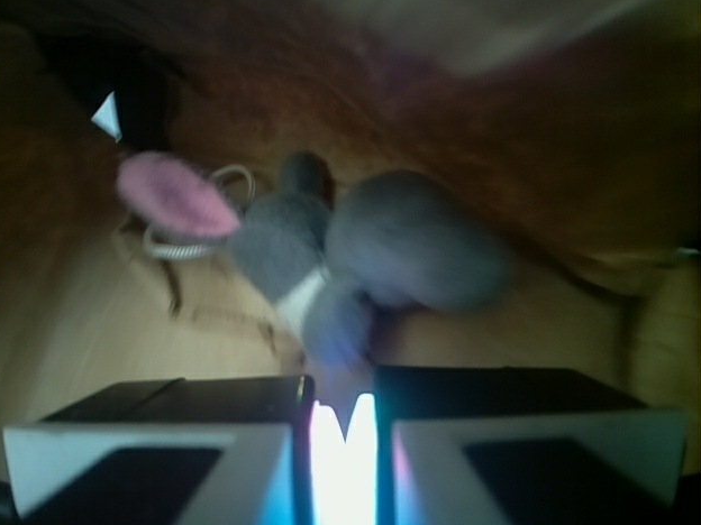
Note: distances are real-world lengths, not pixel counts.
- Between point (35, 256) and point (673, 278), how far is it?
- Roughly 17.4 centimetres
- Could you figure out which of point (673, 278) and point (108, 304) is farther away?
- Point (108, 304)
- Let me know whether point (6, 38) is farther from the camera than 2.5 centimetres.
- Yes
